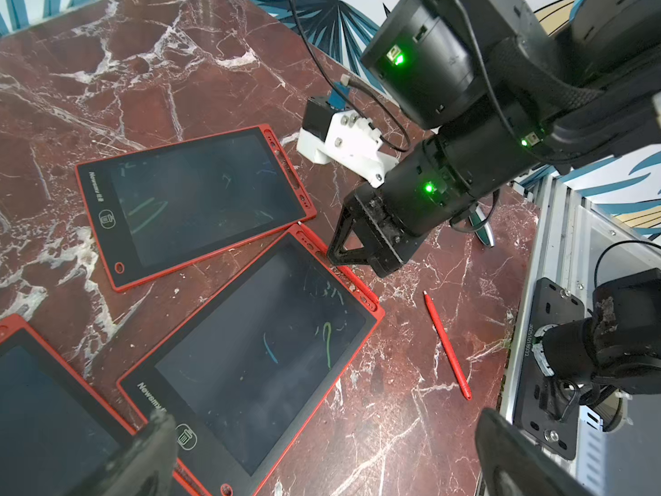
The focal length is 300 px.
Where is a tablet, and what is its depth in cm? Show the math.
Location: (180, 201)
Opposite edges: (93, 230), (287, 159)
Apparent span = √((287 − 93)² + (230 − 159)²) = 207 px
Actual span ≈ 22.3 cm
Depth = focal length × actual span ÷ apparent span = 300 × 22.3 ÷ 207 = 32.3 cm
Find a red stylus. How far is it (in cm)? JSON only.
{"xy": [430, 302], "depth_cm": 36.6}
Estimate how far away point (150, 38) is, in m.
0.424
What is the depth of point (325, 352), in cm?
30.9
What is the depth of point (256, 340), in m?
0.297
